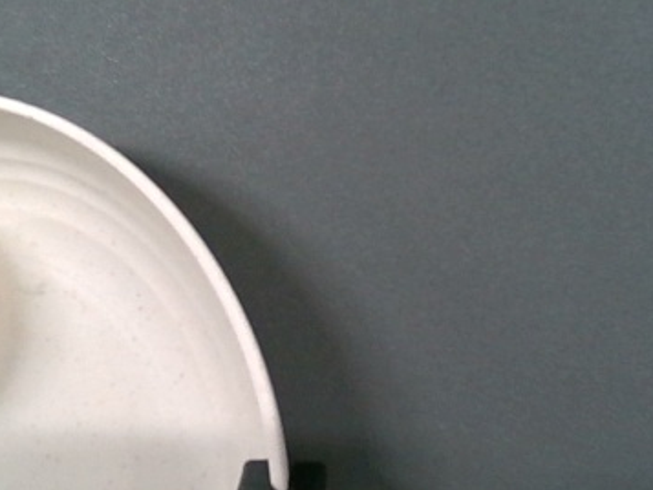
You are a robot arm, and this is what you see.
From point 240,351, how far is the plate @ 92,481?
My estimate is 2.3 in.
Tell me the distance between point 253,322 and point 419,350.
Around 1.6 in.
Say whether the plate @ 92,481 is located less than 5 in from the camera that shot this.
no
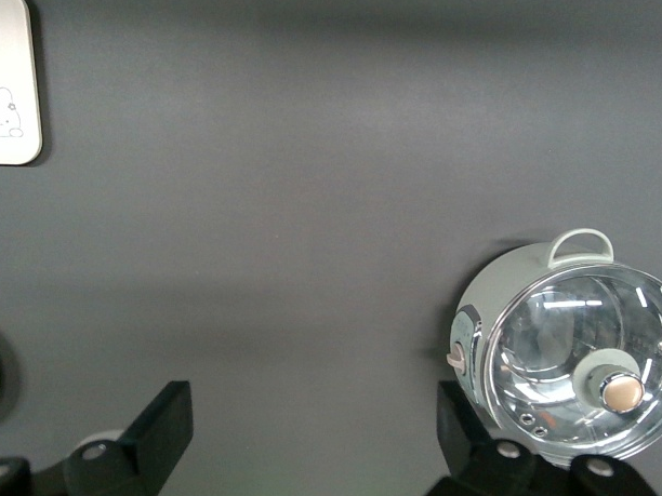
From point 547,103, how far is the pale green pot @ 569,354?
My estimate is 13.2 in.
Tell me the distance between point 42,50 and point 295,57.
Around 12.9 in.
Say whether the pale green pot @ 569,354 is located less than 10 in from the camera that shot this.
no
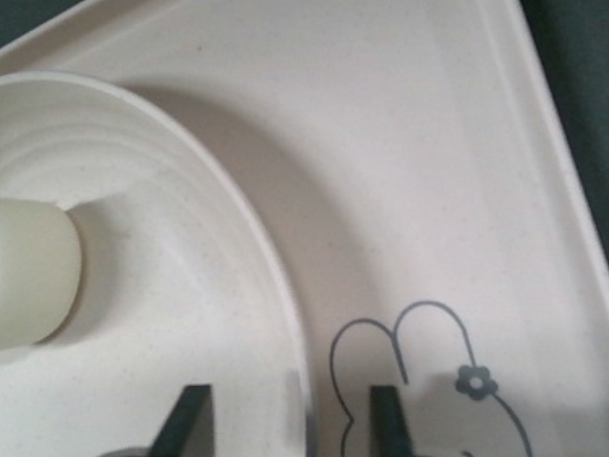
From point 483,209, how far is the plate @ 183,287?
My estimate is 3.8 in.
Tell me the distance between point 381,146 and the tray @ 442,125.
Around 0.7 in.
Say whether the tray @ 442,125 is located less than 3.3 in from the camera that shot this.
no
